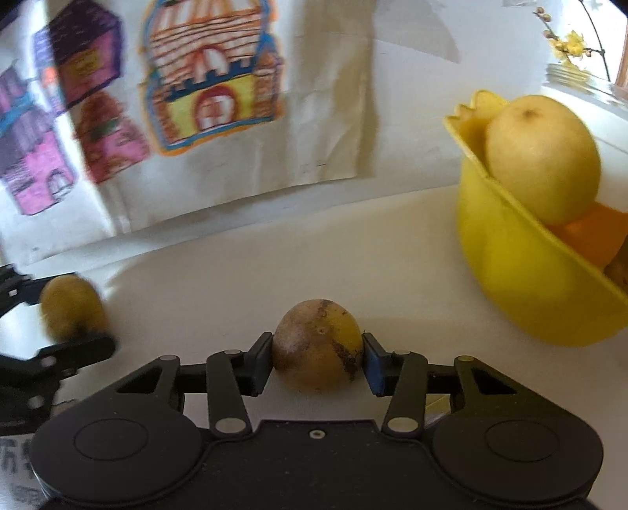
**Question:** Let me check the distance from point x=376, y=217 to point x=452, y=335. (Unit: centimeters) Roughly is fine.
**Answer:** Roughly 11 cm in a straight line.

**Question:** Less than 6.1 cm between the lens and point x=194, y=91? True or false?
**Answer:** False

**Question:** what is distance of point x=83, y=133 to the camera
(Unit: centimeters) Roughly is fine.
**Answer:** The depth is 12 cm.

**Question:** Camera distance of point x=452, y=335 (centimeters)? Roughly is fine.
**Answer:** It's 17 cm away.

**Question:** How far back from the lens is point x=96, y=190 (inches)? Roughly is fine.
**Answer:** Point x=96, y=190 sits about 6 in away.

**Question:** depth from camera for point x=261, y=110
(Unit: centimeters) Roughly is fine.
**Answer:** Around 16 cm.

